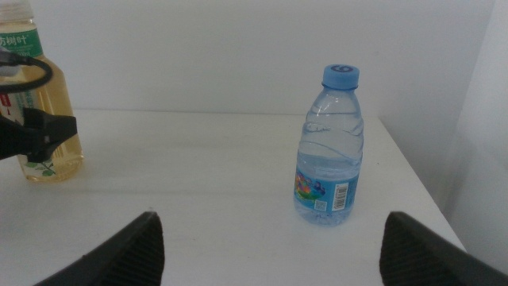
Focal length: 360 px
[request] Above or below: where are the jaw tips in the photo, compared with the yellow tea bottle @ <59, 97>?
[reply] Below
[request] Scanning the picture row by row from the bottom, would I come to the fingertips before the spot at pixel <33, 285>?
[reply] No
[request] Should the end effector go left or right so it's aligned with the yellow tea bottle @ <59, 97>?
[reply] Left
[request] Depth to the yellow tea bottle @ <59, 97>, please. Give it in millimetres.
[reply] About 413 mm
